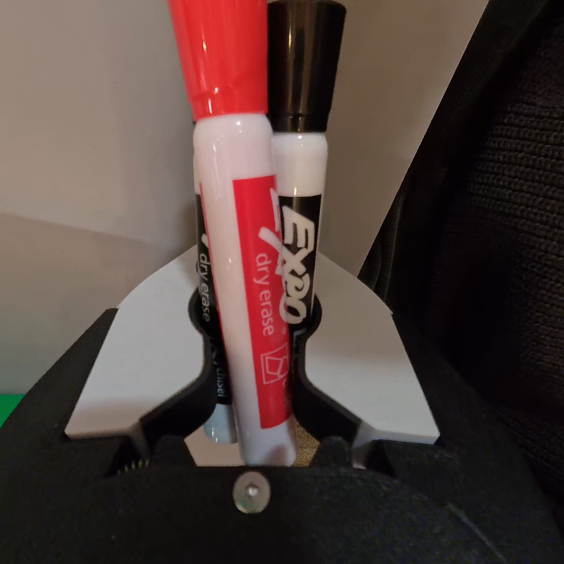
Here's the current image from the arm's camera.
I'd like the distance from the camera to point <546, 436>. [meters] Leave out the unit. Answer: 0.21
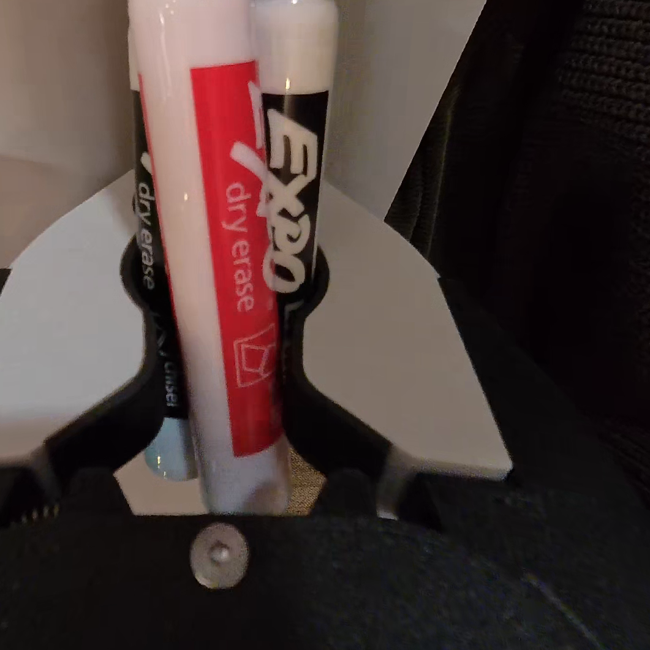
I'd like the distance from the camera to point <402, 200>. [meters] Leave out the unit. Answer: 0.25
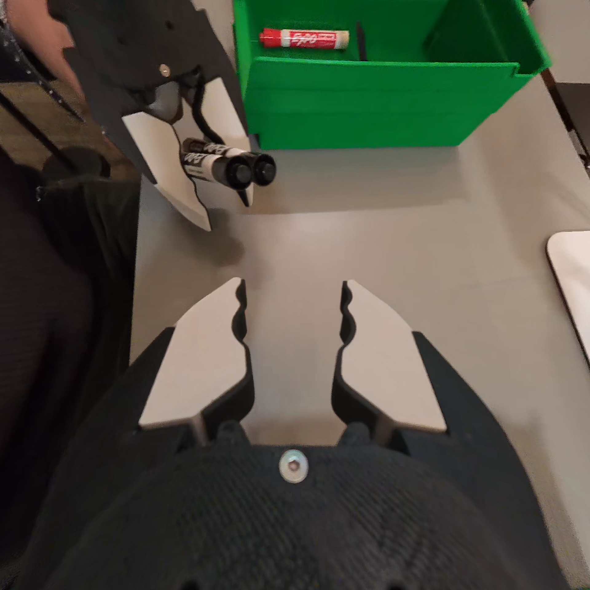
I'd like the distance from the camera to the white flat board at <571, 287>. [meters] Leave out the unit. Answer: 0.29
